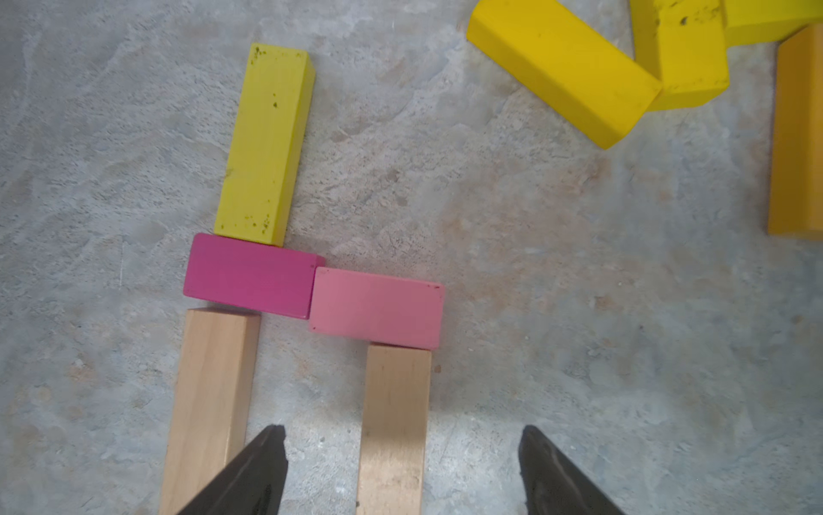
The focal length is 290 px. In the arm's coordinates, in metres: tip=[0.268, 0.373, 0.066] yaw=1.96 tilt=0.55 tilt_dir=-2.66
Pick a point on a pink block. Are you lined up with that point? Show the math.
Pink block: pixel (376, 307)
Where the gripper would land: (405, 397)
Error right in the image ≈ -0.014 m
Error up in the image ≈ 0.038 m
Image right, in the arm's axes = (cos(yaw), sin(yaw)) = (cos(1.96), sin(1.96)) = (-0.379, 0.925)
Image up, in the arm's axes = (-sin(yaw), cos(yaw)) = (-0.925, -0.379)
Move = error right · image right + error up · image up = -0.014 · (-0.379, 0.925) + 0.038 · (-0.925, -0.379) = (-0.030, -0.027) m
New position = tip + move = (0.268, 0.373) + (-0.030, -0.027) = (0.238, 0.346) m
Distance to move = √((-0.030)² + (-0.027)²) = 0.040 m
Lined up (within 0.02 m)? 0.040 ≥ 0.02, so no
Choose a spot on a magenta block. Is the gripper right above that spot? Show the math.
Magenta block: pixel (249, 275)
Where the gripper would land: (405, 397)
Error right in the image ≈ -0.074 m
Error up in the image ≈ 0.051 m
Image right, in the arm's axes = (cos(yaw), sin(yaw)) = (cos(1.96), sin(1.96)) = (-0.379, 0.925)
Image up, in the arm's axes = (-sin(yaw), cos(yaw)) = (-0.925, -0.379)
Move = error right · image right + error up · image up = -0.074 · (-0.379, 0.925) + 0.051 · (-0.925, -0.379) = (-0.019, -0.088) m
New position = tip + move = (0.268, 0.373) + (-0.019, -0.088) = (0.249, 0.285) m
Distance to move = √((-0.019)² + (-0.088)²) = 0.090 m
Lined up (within 0.02 m)? 0.090 ≥ 0.02, so no
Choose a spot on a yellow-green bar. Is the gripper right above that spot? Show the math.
Yellow-green bar: pixel (266, 142)
Where the gripper would land: (405, 397)
Error right in the image ≈ -0.068 m
Error up in the image ≈ 0.112 m
Image right, in the arm's axes = (cos(yaw), sin(yaw)) = (cos(1.96), sin(1.96)) = (-0.379, 0.925)
Image up, in the arm's axes = (-sin(yaw), cos(yaw)) = (-0.925, -0.379)
Move = error right · image right + error up · image up = -0.068 · (-0.379, 0.925) + 0.112 · (-0.925, -0.379) = (-0.078, -0.105) m
New position = tip + move = (0.268, 0.373) + (-0.078, -0.105) = (0.190, 0.268) m
Distance to move = √((-0.078)² + (-0.105)²) = 0.131 m
Lined up (within 0.02 m)? 0.131 ≥ 0.02, so no
